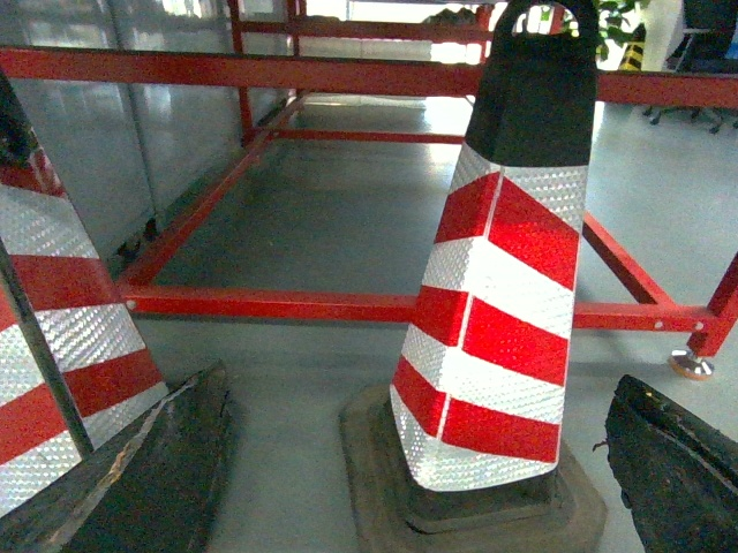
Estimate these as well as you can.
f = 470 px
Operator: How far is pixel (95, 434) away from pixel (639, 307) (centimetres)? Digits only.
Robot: 92.4
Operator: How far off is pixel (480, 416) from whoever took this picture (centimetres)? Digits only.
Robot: 56.0
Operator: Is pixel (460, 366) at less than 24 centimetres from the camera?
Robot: No.
